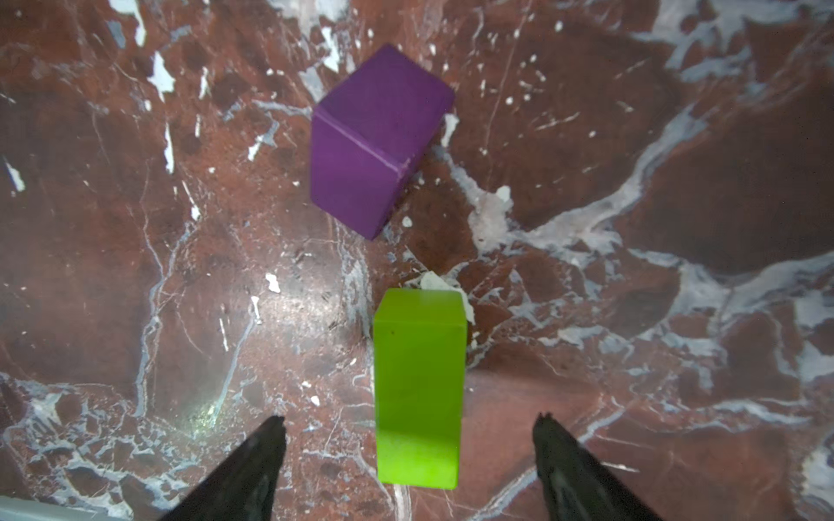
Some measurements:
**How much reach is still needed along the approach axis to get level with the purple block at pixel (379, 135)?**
1.0 inches

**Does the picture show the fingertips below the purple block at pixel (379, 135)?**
yes

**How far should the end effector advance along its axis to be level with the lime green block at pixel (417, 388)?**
0.3 inches

